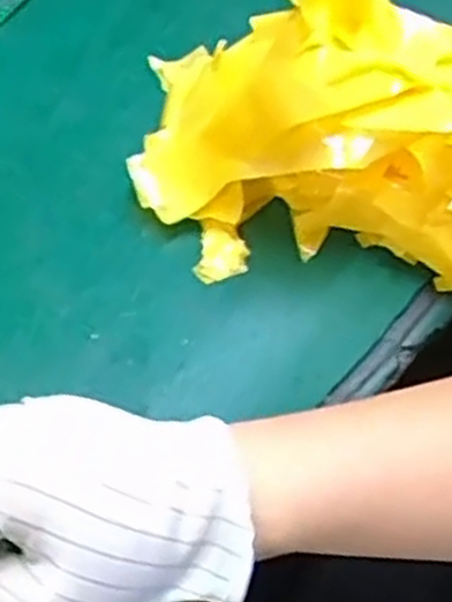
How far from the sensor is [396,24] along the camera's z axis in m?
0.427

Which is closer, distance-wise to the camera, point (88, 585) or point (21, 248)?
point (88, 585)

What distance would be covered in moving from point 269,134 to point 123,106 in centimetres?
12.9

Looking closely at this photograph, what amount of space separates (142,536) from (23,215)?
9.08 inches

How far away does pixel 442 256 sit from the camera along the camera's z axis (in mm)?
452

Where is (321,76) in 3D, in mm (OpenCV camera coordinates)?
(41, -96, 404)

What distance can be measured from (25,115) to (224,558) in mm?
298

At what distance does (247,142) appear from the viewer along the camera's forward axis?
43.5cm

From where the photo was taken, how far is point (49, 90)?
0.523 m

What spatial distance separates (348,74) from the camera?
407 millimetres

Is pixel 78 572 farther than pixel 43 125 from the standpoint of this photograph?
No

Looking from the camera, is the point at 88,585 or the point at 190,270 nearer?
the point at 88,585

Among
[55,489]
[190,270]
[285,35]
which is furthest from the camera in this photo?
[190,270]

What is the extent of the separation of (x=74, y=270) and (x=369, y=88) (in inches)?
6.79

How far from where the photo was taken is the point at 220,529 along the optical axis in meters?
0.321

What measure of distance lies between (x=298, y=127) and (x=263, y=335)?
0.351 feet

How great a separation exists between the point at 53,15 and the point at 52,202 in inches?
5.01

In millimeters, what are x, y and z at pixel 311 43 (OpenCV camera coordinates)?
(37, -111, 405)

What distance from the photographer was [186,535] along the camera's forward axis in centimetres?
31.7

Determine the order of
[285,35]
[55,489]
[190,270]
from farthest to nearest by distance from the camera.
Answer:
[190,270], [285,35], [55,489]

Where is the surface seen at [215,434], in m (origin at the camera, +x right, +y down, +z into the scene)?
(-0.004, 0.051, 0.351)

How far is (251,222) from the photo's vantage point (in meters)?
0.490

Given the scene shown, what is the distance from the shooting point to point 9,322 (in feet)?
1.499
